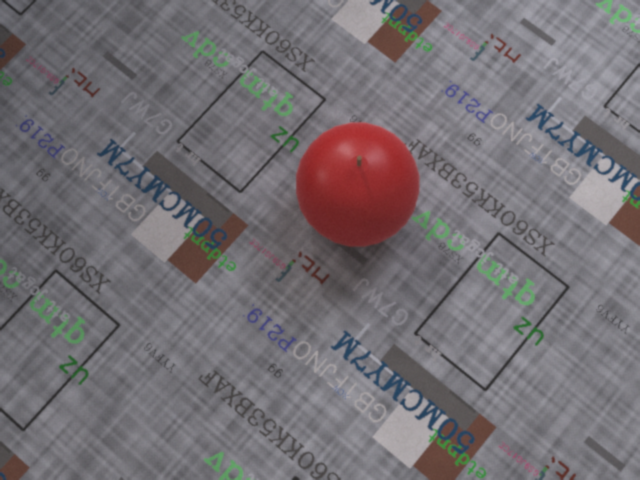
Estimate the real-world distance between the point at 72,461 and the point at 562,24. [millimeters]
405
Can you tell how far the point at 386,162 is from the camera, in millimeters?
613
Need depth of the point at 494,162 from the camera. [millimeters]
681
Looking at this photo, what's the depth of the point at 339,196, in millimeters?
611
I'd like to know the distance between the point at 339,196 and the point at 610,280. [millimeters]
176
the depth at the point at 72,461, in millimeters?
631
